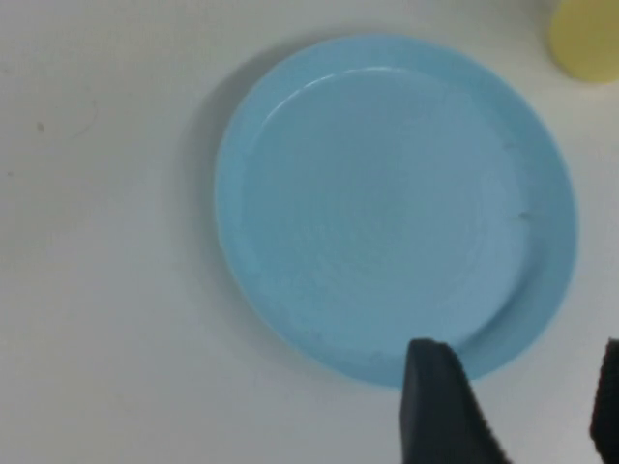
### Does the point at 368,293 sit beyond the 6 in mark from the camera?
yep

### What's the distance to the point at 112,173 from the camera position?
As far as I can tell, the point at 112,173 is 12.0 in from the camera.

### how far between the point at 555,199 and the point at 329,246
The direct distance between the point at 555,199 and the point at 329,246 works out to 5.2 in.

### Find the depth of the point at 329,246.
From where the picture was taken, the point at 329,246 is about 12.2 in away.

### What distance is the point at 317,160 from the camera at?
The point at 317,160 sits 12.7 in from the camera.

### What's the camera's distance to the point at 9,199?
Looking through the camera, the point at 9,199 is about 11.6 in away.

### The point at 555,199 is how far from the camera?
From the lens, the point at 555,199 is about 13.1 in away.

